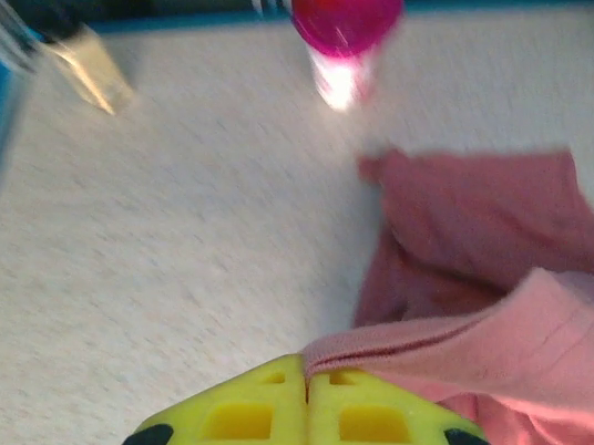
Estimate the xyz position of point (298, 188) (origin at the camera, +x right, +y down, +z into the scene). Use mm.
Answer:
(2, -33, 420)

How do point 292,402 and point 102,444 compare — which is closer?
point 292,402

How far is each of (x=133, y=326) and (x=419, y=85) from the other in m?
0.37

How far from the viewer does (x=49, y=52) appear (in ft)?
1.34

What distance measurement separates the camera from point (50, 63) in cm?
51.2

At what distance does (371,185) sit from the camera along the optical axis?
1.363ft

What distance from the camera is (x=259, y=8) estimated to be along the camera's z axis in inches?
20.67

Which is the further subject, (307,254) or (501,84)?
(501,84)

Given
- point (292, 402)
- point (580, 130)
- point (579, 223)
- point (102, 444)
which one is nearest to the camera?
point (292, 402)

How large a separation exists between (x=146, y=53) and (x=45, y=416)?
1.283ft

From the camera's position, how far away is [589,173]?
40.2 centimetres

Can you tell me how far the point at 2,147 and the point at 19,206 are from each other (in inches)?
3.26

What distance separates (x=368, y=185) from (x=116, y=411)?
0.971 ft

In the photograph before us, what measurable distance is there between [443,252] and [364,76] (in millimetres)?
180

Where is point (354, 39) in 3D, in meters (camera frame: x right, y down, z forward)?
(0.047, -0.152, 0.355)

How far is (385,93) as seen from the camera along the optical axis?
456mm

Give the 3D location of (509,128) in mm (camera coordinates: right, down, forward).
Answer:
(213, -94, 428)

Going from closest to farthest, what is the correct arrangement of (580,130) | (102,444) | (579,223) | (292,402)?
(292,402)
(102,444)
(579,223)
(580,130)

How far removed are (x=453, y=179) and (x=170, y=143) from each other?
0.945 ft

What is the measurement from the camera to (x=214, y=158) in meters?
0.44

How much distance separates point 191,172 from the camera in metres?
0.44

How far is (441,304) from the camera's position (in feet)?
1.17

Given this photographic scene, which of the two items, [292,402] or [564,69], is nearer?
[292,402]
